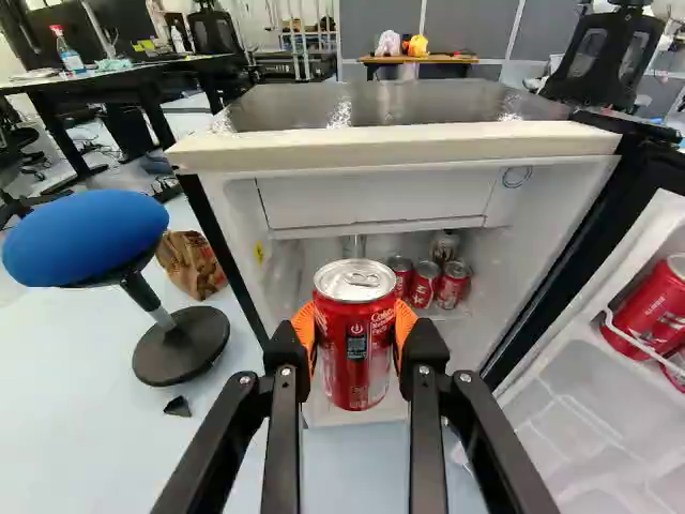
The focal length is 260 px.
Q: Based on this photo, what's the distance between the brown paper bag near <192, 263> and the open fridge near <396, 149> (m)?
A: ~1.064 m
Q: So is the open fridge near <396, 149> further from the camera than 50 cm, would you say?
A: No
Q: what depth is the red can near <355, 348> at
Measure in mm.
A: Roughly 153 mm.
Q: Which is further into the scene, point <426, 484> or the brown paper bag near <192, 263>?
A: the brown paper bag near <192, 263>
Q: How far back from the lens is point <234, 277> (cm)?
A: Approximately 33.0 cm.
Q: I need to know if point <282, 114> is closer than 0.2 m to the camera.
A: No
